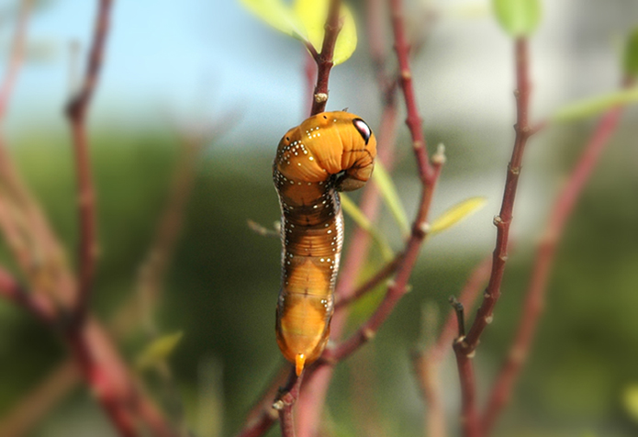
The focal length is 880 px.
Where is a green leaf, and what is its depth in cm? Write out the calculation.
Position in the image: (391, 197)
Edge pixels: (375, 162), (408, 234)
Size in the image = √((408 − 375)² + (234 − 162)²) = 79 px
True size ≈ 2.0 cm
Distance from the camera = focal length × true size ÷ size in the image = 880 × 2.0 ÷ 79 = 22.3 cm
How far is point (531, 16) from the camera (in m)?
0.211
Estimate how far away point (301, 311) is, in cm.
19.1
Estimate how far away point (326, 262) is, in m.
0.196
